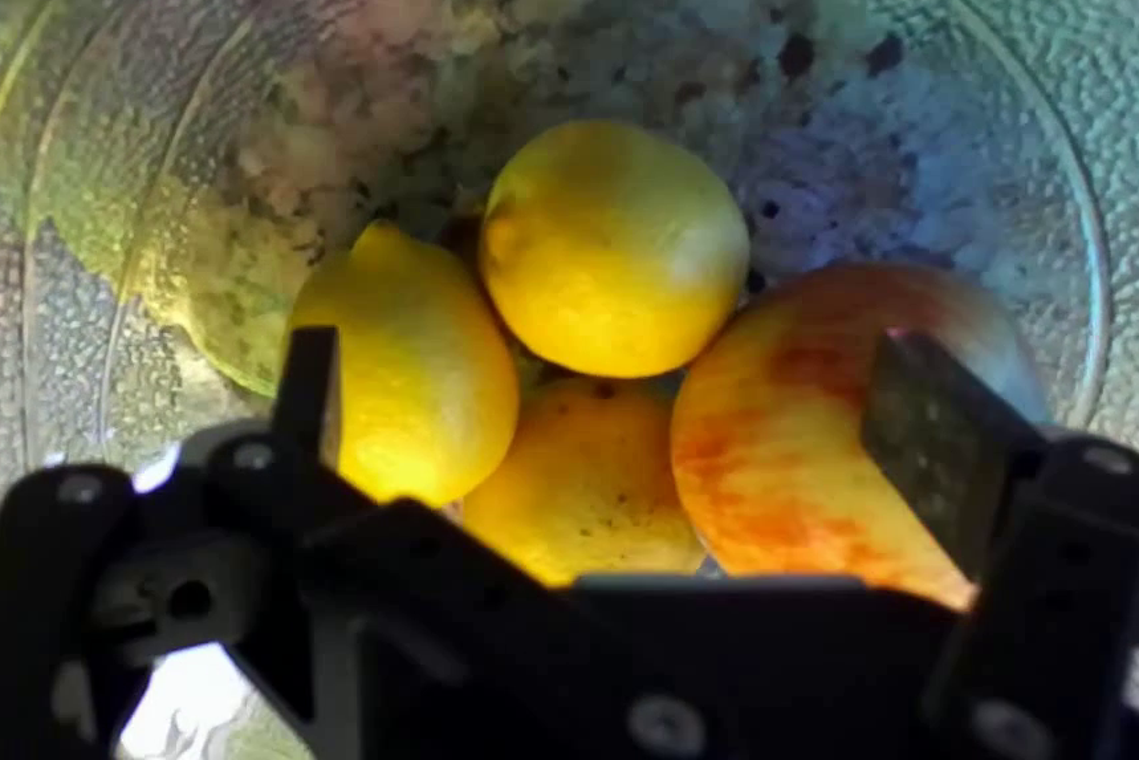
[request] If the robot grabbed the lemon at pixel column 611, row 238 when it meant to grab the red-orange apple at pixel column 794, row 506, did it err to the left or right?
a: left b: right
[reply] a
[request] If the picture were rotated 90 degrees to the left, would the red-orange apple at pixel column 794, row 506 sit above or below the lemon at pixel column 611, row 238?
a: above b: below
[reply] a
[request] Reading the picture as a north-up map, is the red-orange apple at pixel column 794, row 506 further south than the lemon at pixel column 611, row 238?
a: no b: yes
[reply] b
